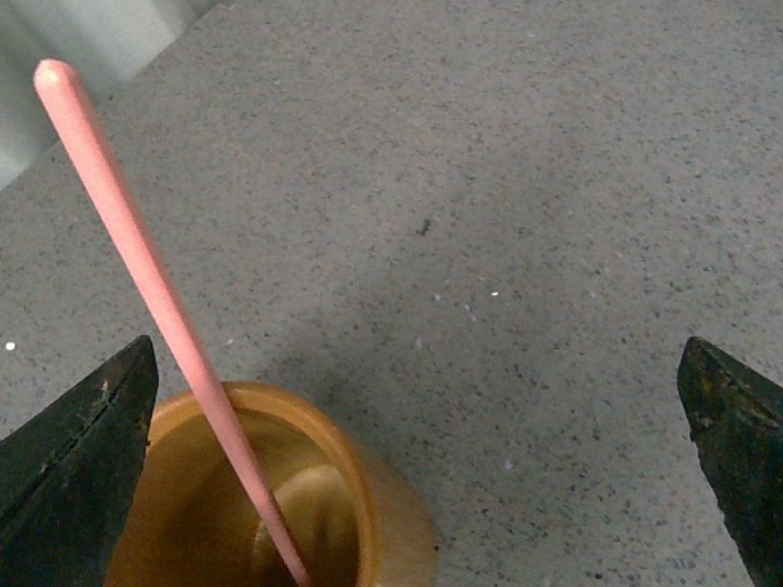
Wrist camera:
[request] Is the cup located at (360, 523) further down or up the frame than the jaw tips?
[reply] down
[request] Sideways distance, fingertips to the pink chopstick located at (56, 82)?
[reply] left: 66 millimetres
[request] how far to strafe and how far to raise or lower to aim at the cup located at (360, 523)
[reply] left: 6 millimetres, then down: 72 millimetres
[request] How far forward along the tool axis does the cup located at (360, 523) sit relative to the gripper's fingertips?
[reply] 18 millimetres
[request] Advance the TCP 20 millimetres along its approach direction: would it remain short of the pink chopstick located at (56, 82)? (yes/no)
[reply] yes
